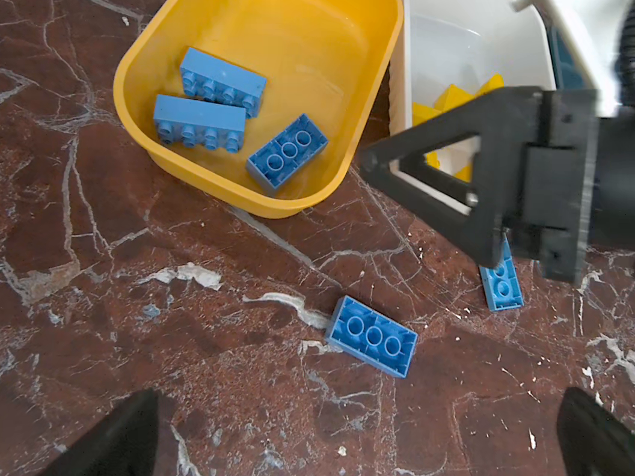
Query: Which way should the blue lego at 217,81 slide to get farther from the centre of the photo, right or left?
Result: left
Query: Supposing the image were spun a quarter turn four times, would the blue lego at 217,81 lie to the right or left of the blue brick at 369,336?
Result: left
